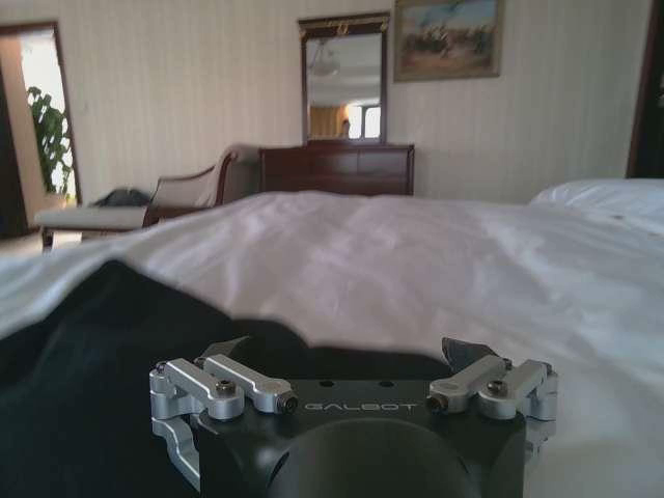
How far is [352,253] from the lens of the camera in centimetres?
56.8

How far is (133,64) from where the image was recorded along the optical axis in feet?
12.143

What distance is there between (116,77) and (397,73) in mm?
2587

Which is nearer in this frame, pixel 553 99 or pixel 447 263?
pixel 447 263

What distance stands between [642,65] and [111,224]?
13.492 feet

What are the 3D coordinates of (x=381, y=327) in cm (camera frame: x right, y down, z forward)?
(4.7, 6.6, 35.7)

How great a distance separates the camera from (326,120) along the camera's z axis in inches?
134.02

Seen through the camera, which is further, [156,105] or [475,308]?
[156,105]

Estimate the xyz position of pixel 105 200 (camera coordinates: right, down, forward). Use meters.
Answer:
(-2.020, -0.465, 3.673)

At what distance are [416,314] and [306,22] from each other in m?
3.445

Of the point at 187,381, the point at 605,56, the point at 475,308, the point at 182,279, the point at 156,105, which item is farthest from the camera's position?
the point at 156,105

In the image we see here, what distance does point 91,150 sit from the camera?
395.6 cm

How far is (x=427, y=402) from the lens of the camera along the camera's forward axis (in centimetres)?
12.2

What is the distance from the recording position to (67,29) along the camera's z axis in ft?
12.321

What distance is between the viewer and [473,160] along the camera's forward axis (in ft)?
10.724

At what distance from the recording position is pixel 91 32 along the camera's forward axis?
12.186 ft

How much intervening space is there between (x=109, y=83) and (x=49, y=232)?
1.517m
